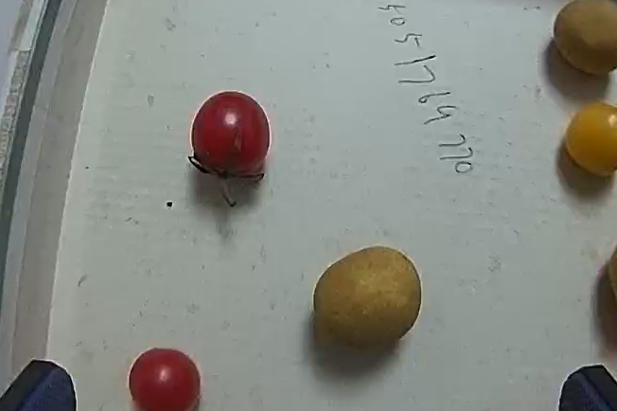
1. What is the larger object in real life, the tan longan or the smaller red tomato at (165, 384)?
The tan longan
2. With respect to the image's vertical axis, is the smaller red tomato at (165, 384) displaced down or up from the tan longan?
Down
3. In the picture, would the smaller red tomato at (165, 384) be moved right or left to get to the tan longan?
Right
